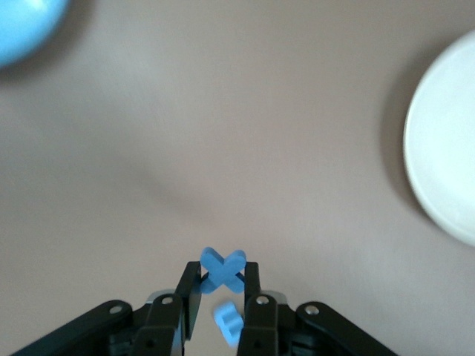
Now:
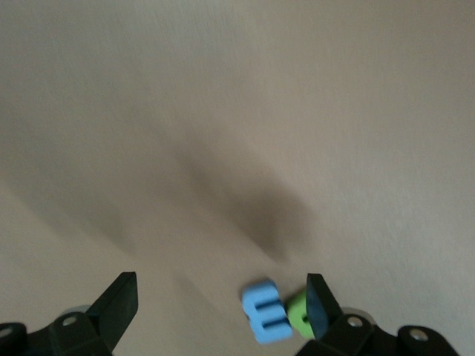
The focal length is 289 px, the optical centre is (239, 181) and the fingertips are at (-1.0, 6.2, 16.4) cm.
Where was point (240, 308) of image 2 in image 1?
[212, 321]
